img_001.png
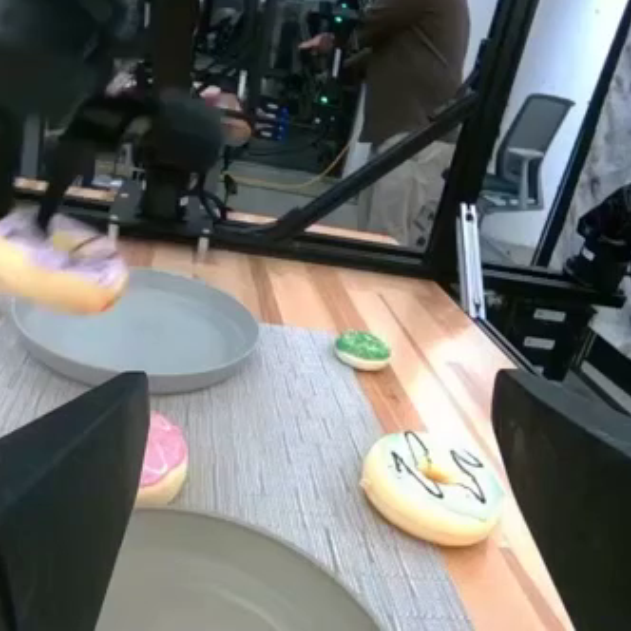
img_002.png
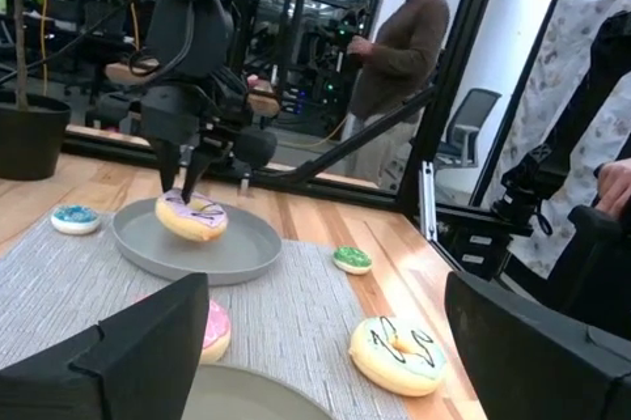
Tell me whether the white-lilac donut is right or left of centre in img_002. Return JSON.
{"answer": "left"}
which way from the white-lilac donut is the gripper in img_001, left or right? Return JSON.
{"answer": "right"}
